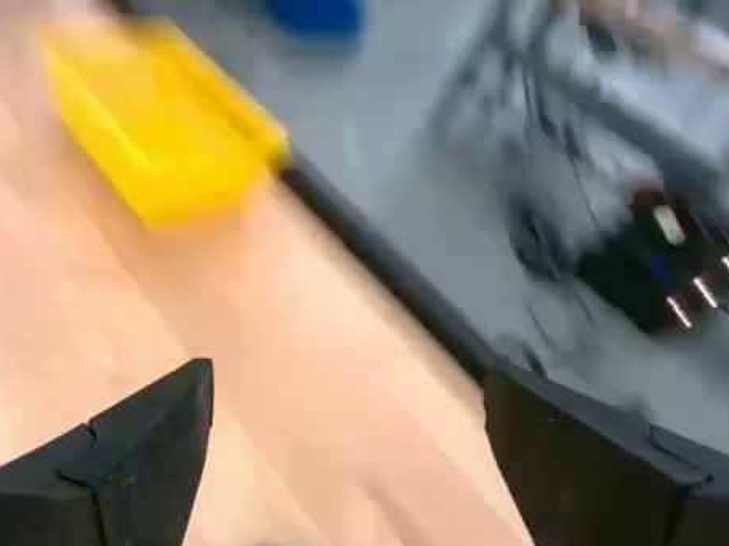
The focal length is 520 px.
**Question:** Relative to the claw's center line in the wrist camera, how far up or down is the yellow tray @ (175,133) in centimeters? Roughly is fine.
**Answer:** 3 centimeters up.

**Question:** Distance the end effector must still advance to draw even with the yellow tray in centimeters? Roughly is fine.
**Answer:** About 34 centimeters.

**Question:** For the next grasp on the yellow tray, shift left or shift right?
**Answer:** Left.

